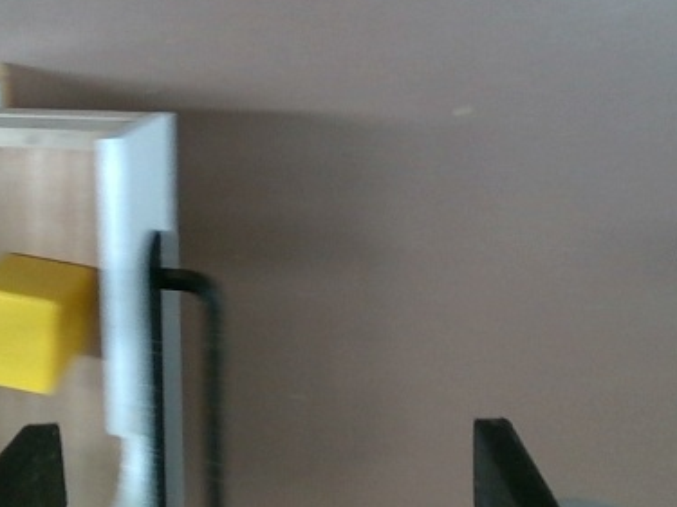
> Give the straight-line distance between the yellow block and the tool tip. Roughly is fine. Tell me briefly.
About 21 cm.
